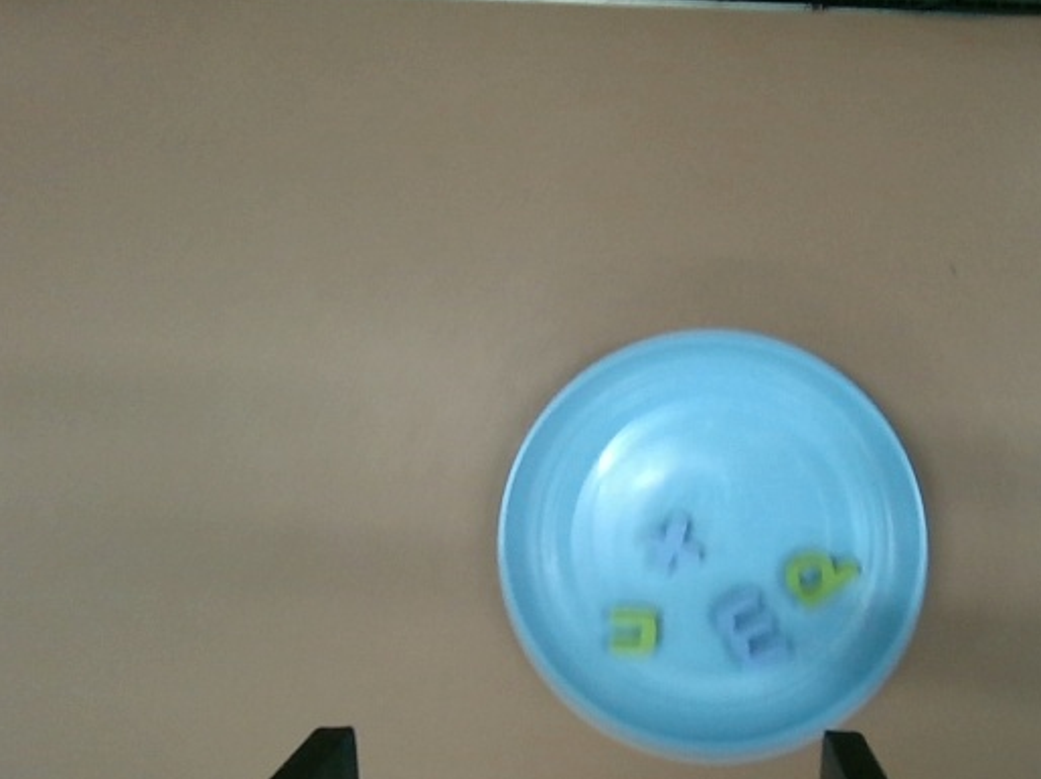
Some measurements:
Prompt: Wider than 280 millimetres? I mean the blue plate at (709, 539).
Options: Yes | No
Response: No

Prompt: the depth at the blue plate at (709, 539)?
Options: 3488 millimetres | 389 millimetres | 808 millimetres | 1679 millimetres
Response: 389 millimetres

